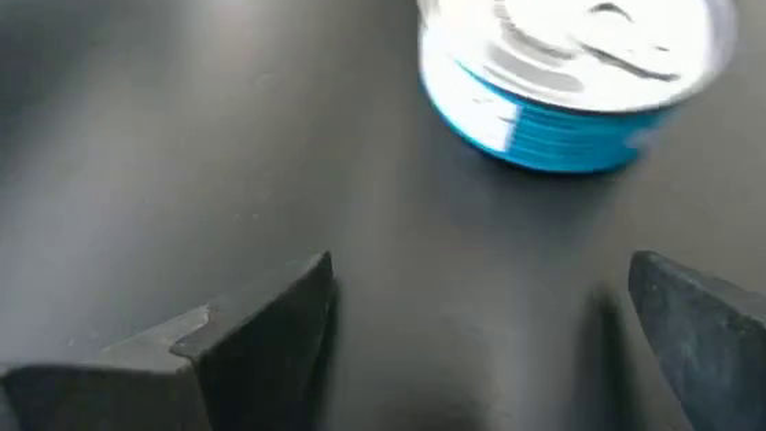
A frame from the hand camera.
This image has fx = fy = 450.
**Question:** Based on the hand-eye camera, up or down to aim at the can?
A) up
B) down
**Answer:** A) up

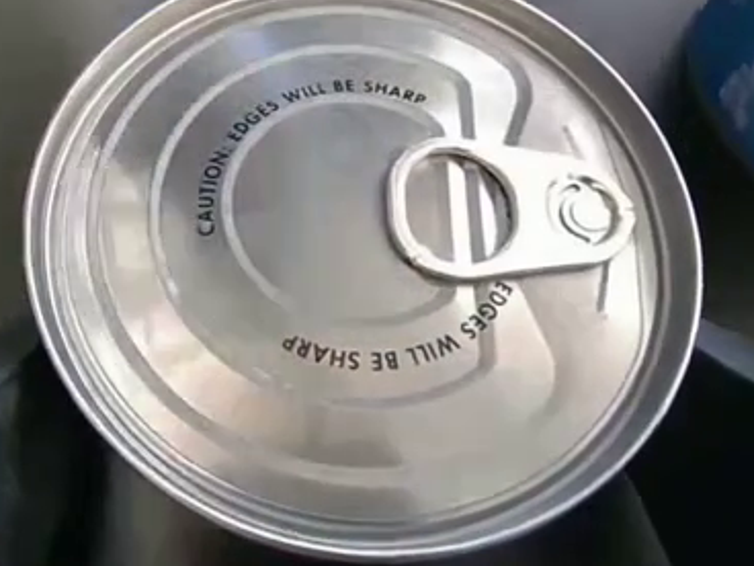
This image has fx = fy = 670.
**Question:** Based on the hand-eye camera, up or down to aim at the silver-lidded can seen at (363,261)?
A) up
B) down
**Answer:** A) up

